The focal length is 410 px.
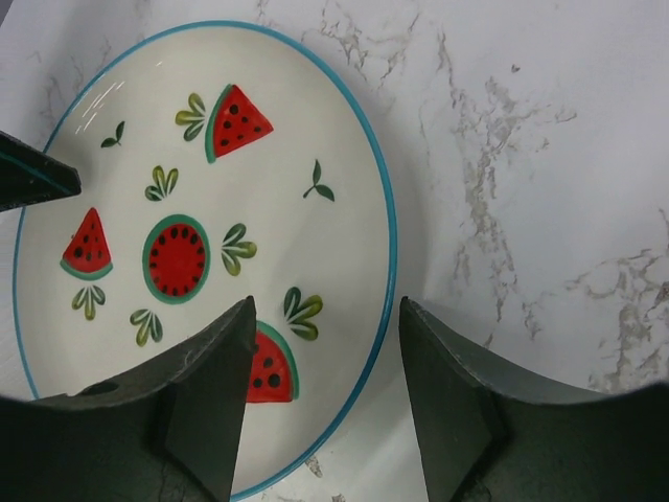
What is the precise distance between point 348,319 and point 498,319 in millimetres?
53

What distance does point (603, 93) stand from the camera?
13.6 cm

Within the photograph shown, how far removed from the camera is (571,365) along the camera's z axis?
0.432 feet

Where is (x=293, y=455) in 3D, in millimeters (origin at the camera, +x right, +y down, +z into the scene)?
(-15, 77, 155)

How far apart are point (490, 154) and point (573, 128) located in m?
0.027

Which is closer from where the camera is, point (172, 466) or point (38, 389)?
point (172, 466)

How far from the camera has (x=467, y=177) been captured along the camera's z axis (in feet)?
0.493

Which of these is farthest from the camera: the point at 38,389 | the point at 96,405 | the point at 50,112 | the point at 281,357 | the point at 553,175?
the point at 50,112

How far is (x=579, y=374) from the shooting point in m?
0.130

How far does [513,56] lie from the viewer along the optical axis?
148 mm

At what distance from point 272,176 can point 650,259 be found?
138 mm

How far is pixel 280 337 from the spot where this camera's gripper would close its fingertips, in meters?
0.028

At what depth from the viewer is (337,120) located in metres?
0.161

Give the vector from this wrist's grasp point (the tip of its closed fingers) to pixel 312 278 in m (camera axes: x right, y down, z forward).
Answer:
(-0.006, -0.010, 0.013)

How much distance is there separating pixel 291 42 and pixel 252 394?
14.5cm

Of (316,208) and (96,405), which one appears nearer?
(96,405)

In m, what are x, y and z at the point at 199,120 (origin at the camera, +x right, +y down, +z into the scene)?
(-0.063, -0.062, 0.192)

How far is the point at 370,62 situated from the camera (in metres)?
0.170

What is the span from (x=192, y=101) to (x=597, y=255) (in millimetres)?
180

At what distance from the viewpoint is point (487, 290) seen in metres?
0.144

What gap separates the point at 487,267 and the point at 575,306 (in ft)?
0.099

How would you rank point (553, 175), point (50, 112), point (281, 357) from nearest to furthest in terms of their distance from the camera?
point (553, 175) < point (281, 357) < point (50, 112)

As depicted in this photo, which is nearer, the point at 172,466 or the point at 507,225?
the point at 172,466

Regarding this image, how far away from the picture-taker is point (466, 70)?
0.506 feet

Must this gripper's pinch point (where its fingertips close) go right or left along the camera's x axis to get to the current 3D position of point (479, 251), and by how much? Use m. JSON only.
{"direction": "right", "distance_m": 0.054}

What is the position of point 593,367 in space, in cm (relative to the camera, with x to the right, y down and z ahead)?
(8.3, 3.7, 12.9)

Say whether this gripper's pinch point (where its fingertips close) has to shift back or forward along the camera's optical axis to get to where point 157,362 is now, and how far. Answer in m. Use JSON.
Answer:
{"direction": "back", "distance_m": 0.059}
